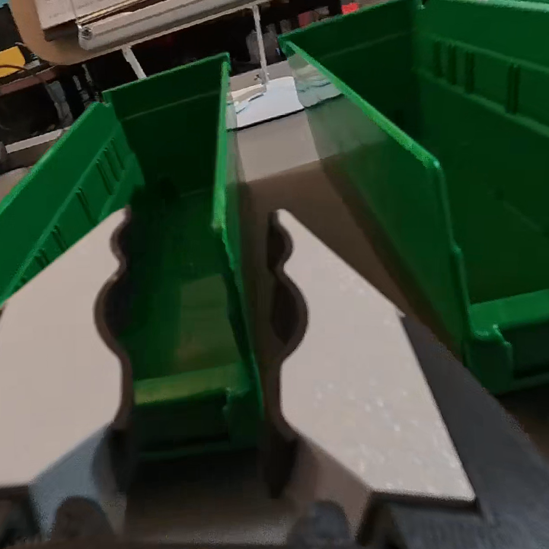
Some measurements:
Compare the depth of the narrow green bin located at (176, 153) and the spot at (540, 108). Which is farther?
the narrow green bin located at (176, 153)

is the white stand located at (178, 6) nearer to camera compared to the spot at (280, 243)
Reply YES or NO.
NO

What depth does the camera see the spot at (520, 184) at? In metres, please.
0.280 metres

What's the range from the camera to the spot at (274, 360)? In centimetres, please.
23.1 centimetres

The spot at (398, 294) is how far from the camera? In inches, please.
10.0 inches

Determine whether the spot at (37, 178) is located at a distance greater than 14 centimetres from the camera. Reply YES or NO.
YES

